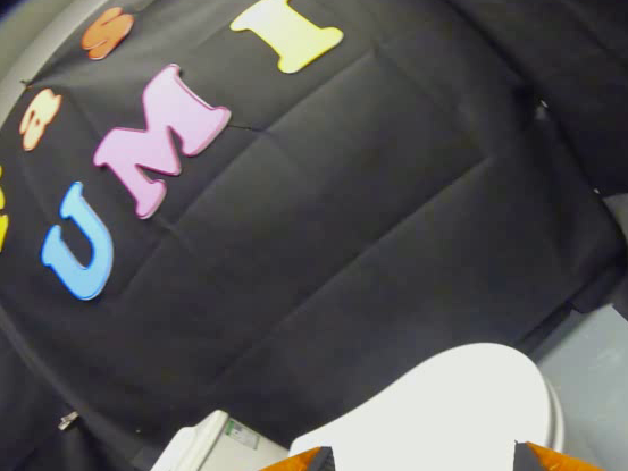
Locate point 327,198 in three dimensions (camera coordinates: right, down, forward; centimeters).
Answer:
(2.5, -8.9, 77.3)

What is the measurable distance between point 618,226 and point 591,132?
0.30 metres

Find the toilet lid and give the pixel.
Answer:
[433, 455]

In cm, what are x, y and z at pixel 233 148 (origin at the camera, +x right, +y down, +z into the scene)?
(-19.0, -22.6, 81.1)

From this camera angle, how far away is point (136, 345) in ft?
3.18

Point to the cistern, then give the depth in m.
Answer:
[194,461], 0.445 m

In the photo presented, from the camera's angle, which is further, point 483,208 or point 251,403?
point 251,403

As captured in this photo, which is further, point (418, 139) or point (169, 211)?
point (169, 211)

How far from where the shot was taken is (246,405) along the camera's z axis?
92.0cm

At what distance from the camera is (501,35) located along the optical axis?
2.011ft

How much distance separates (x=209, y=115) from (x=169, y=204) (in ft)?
0.83

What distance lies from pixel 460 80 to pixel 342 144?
295 millimetres

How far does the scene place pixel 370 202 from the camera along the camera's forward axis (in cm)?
75.4

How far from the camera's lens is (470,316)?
2.449ft

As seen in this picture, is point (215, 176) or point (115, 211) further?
point (115, 211)

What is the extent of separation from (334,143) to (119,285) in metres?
0.71

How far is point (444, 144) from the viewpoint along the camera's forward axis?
0.71 m

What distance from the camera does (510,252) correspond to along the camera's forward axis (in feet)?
2.33

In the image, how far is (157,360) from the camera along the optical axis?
3.155 feet
